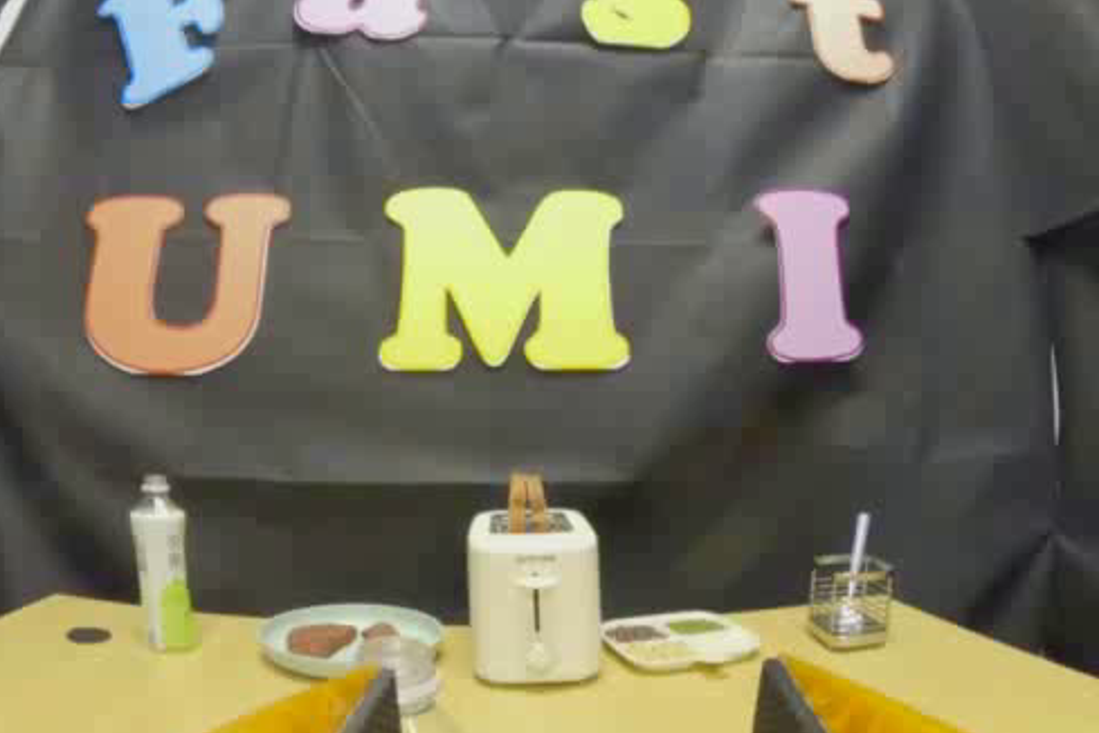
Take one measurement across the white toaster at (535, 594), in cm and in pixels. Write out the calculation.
Real span ≈ 11.6 cm
Opposite edges: (471, 598), (599, 592)
Apparent span = √((599 − 471)² + (598 − 592)²) = 128 px
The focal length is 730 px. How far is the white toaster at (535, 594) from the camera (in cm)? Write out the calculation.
Depth = focal length × real span ÷ apparent span = 730 × 11.6 ÷ 128 = 66.2 cm
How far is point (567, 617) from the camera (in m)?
0.624
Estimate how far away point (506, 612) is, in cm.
61.8
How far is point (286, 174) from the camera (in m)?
0.913
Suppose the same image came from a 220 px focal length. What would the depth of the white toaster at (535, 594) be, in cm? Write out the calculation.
Depth = focal length × real span ÷ apparent span = 220 × 11.6 ÷ 128 = 19.9 cm
